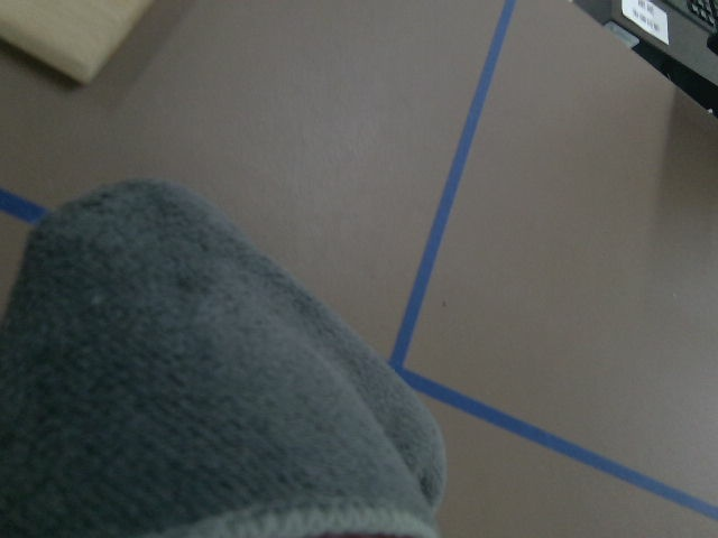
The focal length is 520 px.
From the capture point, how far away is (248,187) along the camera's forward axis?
305 mm

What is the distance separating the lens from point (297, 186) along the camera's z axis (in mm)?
319

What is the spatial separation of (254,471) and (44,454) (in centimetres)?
3.1

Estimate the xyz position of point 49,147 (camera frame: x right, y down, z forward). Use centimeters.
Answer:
(-15.8, -6.1, 26.3)

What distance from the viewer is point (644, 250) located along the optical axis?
0.45 m

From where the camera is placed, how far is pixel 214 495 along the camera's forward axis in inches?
2.72

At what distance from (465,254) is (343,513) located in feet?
1.00

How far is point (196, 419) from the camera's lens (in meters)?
0.07

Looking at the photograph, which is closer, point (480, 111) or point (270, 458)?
point (270, 458)

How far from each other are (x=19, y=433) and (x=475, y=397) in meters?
0.30

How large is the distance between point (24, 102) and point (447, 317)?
0.27 metres

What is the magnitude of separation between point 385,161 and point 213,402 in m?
0.29

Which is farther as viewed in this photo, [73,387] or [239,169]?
[239,169]

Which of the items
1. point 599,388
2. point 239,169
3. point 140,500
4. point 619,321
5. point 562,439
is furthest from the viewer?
point 619,321

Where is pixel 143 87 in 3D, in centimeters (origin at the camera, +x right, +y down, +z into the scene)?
(-12.2, -10.1, 29.1)

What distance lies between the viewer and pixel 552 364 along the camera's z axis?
0.38 metres

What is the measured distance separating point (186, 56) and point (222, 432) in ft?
0.94

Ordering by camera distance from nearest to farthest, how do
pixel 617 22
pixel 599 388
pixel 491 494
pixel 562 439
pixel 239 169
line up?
pixel 239 169 → pixel 491 494 → pixel 562 439 → pixel 599 388 → pixel 617 22

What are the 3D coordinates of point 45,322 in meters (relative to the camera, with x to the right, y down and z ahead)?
(-0.054, 0.009, 0.089)

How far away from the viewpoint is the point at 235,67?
319 mm

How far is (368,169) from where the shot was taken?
0.34m

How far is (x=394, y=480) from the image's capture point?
8.4 centimetres

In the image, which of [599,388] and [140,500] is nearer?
[140,500]
